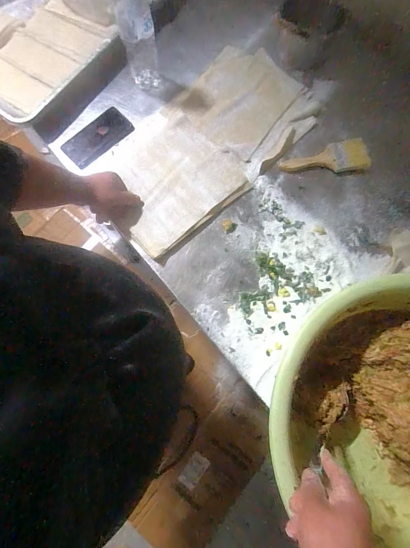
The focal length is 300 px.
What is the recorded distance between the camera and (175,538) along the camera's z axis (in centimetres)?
108.6

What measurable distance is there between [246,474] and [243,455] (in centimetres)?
6.3

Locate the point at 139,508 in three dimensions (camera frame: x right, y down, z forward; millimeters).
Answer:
(-260, 922, 1173)

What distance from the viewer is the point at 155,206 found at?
0.639 metres

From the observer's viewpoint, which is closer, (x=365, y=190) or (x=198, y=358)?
(x=365, y=190)

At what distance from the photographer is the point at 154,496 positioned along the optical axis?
116.7 centimetres

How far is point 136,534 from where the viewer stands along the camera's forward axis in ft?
3.706

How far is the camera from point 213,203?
0.636 metres

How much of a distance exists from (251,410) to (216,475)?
281 mm

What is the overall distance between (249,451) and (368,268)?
3.083 feet

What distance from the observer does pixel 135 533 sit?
1.144 meters

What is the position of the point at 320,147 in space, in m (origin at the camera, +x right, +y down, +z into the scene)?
(0.266, -0.291, 0.686)

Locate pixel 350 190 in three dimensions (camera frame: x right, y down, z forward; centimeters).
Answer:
(32.7, -18.6, 66.8)

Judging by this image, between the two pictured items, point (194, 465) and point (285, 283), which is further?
point (194, 465)

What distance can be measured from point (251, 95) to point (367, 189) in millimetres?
350

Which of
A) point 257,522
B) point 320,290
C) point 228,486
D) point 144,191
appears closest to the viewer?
point 320,290

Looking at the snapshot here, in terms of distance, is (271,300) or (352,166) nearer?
(271,300)

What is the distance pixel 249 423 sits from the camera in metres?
1.219

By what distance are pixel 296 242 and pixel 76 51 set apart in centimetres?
71.3

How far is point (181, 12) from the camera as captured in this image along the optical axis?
66.8cm

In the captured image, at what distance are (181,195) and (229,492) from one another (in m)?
1.116

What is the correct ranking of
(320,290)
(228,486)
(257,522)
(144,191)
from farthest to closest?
(228,486), (257,522), (144,191), (320,290)

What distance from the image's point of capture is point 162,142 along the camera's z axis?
27.07 inches
